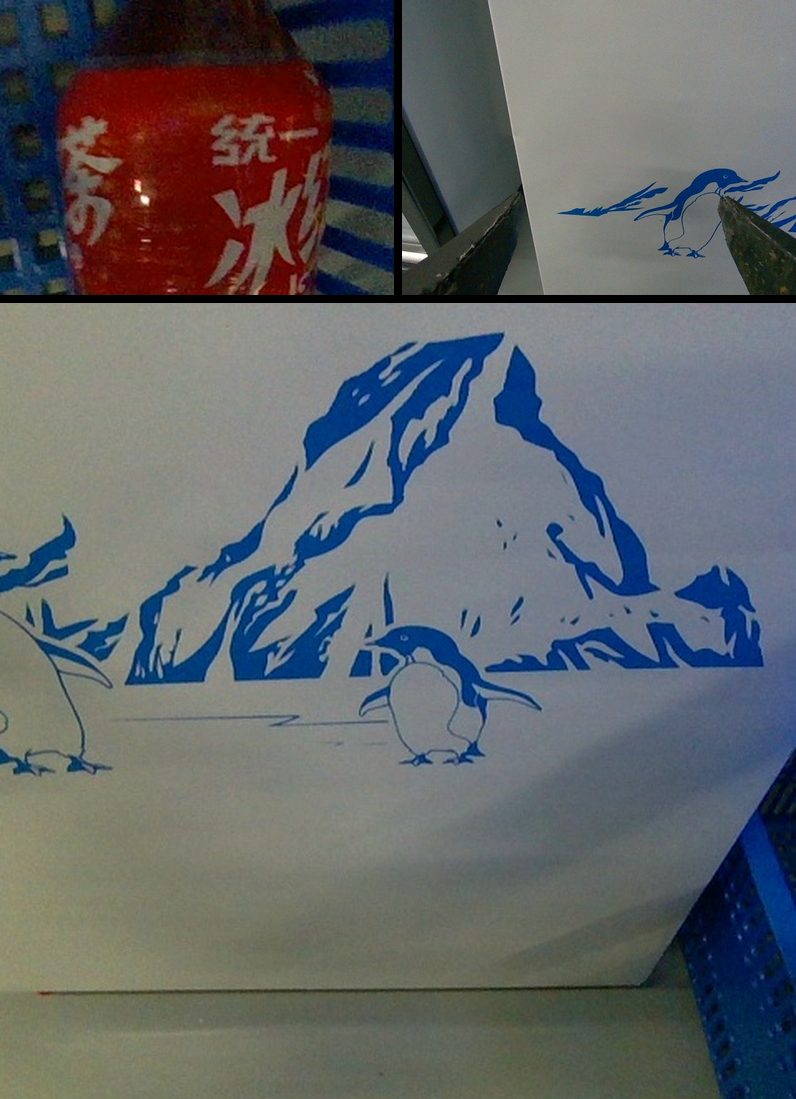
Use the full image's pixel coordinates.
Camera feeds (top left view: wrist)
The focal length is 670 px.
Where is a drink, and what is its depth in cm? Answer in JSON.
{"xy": [195, 242], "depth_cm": 13.6}
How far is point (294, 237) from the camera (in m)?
0.141
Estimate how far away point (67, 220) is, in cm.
15.5
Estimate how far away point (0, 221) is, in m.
0.186
